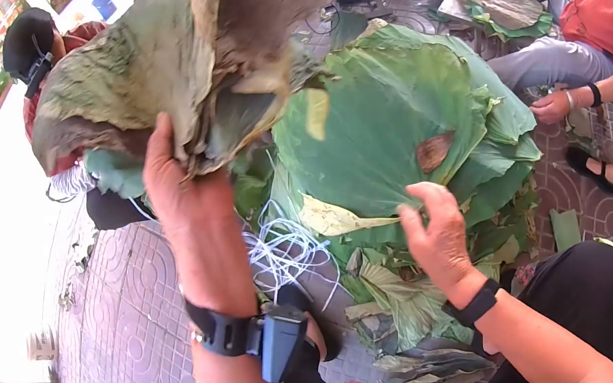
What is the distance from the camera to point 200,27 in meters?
0.177

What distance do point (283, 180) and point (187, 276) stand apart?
63.2 centimetres

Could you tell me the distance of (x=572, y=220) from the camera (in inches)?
24.62

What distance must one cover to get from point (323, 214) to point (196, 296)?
0.340 m

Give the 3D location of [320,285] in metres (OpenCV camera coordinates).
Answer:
(0.033, 0.262, 0.812)

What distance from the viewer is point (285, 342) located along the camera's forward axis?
0.717 feet

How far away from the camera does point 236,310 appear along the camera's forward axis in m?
0.232

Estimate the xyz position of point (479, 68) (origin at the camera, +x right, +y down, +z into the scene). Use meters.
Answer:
(0.372, -0.292, 0.555)

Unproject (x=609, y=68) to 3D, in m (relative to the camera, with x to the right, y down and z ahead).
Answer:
(0.868, -0.419, 0.488)

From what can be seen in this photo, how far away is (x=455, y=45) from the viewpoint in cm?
56.7

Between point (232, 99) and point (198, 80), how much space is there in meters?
0.033

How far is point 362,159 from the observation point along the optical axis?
0.485 meters

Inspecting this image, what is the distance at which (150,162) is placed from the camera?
0.227 metres

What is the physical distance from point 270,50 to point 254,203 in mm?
734

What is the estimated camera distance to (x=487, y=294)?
274mm

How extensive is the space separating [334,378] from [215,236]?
0.708m

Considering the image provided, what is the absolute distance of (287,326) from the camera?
0.219 meters

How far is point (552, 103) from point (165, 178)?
78.0cm
